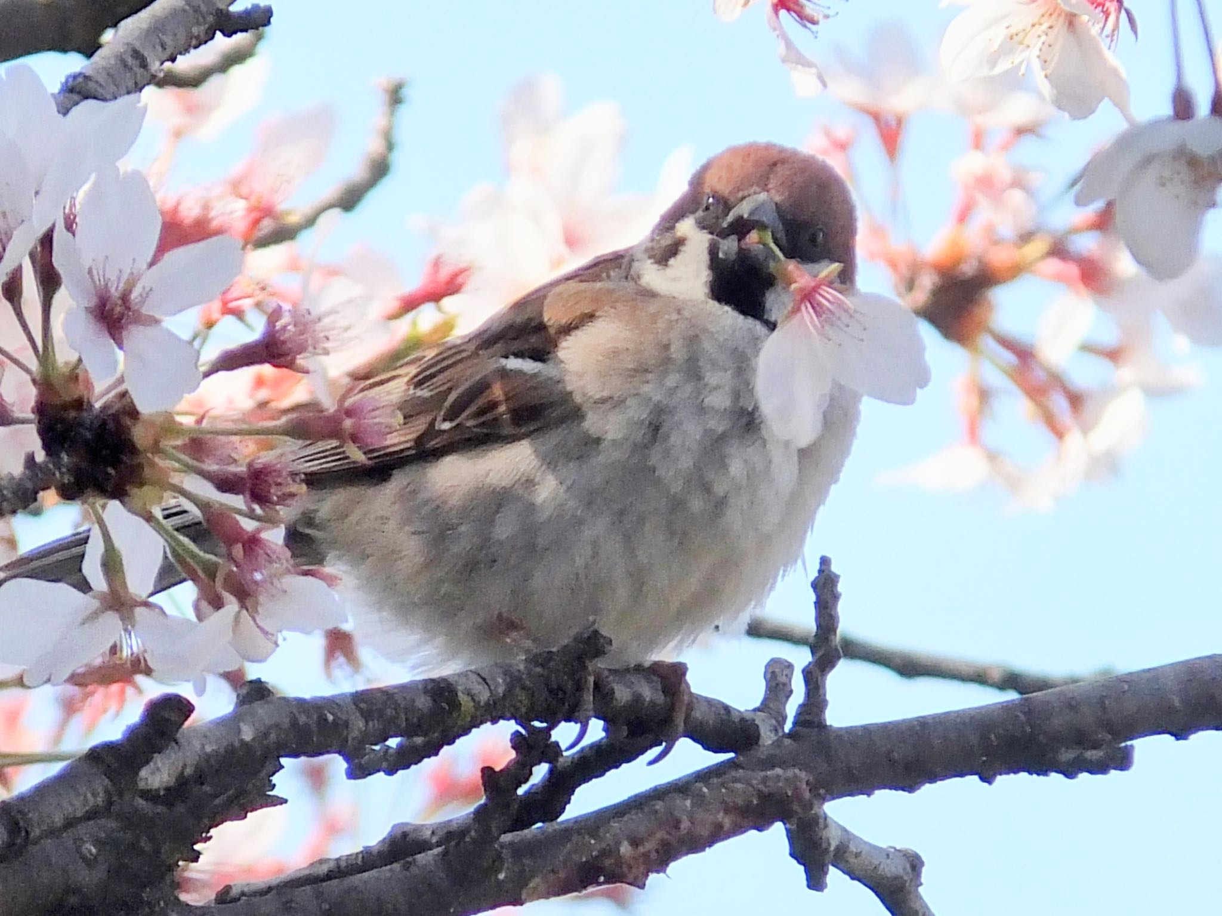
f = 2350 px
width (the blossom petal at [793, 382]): 1 cm
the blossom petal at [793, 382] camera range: 31 cm
